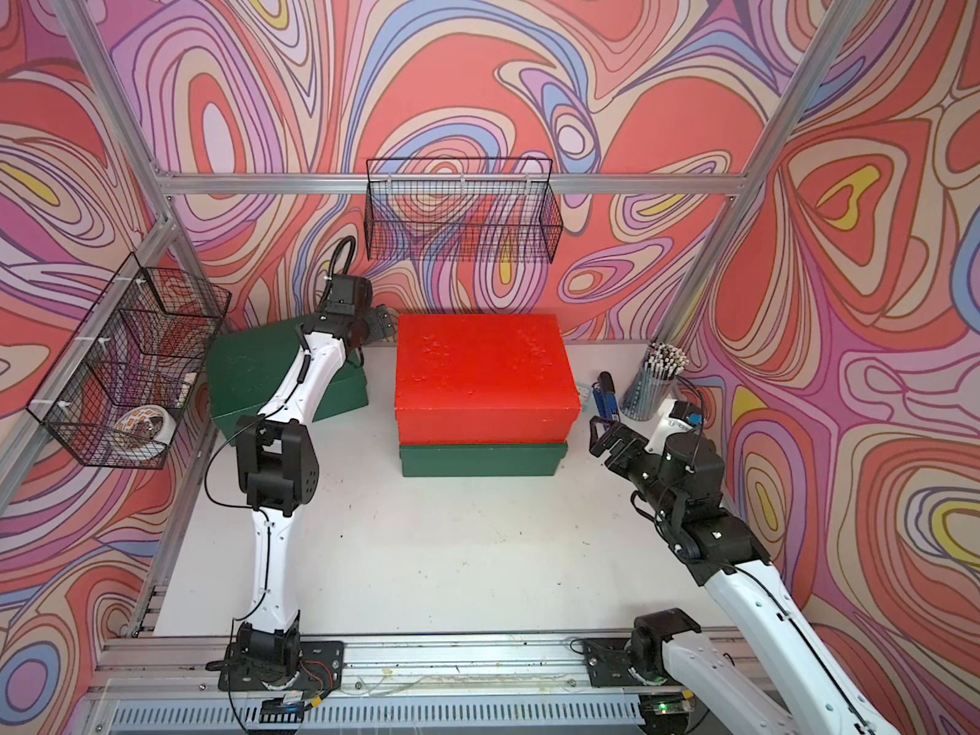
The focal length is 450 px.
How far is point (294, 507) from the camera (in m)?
0.606
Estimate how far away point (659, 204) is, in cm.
97.5
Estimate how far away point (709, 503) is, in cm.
56.3
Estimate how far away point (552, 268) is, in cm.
110.0
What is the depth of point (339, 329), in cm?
70.7
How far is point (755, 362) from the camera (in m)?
0.906
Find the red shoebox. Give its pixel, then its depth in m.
(457, 382), 0.830 m
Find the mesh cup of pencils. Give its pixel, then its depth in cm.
(648, 393), 100.4 cm
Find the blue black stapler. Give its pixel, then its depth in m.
(604, 392), 1.076 m
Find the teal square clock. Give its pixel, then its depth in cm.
(586, 399), 107.9 cm
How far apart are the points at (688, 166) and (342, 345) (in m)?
0.792
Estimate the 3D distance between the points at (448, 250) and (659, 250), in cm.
49.7
